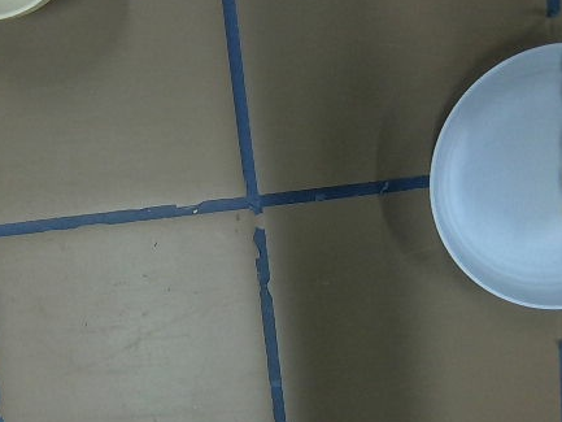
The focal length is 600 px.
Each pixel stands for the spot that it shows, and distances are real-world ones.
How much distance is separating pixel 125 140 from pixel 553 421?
0.43 meters

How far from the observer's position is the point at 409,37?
0.48 m

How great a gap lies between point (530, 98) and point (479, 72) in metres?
0.04

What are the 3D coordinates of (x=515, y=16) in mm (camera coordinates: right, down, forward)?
(178, -148, 479)

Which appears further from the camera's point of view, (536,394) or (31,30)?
(536,394)

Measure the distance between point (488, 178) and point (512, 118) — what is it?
4.8 centimetres

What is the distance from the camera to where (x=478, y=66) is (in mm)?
482

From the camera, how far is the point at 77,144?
18.64 inches

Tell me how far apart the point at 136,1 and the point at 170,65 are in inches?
2.12

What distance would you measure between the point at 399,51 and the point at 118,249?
272 millimetres

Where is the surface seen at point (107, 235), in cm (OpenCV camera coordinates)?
(-14.2, 2.0, 48.3)

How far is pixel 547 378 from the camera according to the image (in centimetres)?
51.3

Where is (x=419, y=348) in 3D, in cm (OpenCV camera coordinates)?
(11.5, 11.4, 50.5)

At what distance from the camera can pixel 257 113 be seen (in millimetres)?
478

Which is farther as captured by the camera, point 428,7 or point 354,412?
point 354,412

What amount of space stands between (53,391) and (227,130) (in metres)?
0.27

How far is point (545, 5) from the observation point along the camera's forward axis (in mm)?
479

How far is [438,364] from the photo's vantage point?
1.665ft

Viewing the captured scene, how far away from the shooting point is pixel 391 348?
1.654ft

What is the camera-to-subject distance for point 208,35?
0.47 metres

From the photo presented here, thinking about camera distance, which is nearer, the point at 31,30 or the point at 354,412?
the point at 31,30
